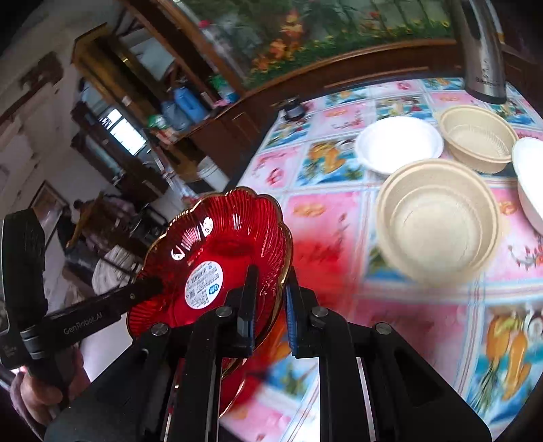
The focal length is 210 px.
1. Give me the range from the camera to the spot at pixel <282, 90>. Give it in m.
Roughly 1.166 m
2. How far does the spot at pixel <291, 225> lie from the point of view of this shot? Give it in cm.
Roughly 31.2 cm
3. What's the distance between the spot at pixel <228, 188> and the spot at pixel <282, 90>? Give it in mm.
Roughly 1038 mm
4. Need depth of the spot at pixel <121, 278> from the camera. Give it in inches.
Roughly 46.7 in
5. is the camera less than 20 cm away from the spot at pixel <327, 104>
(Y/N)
N
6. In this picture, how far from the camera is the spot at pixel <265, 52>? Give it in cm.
Roughly 100.3 cm
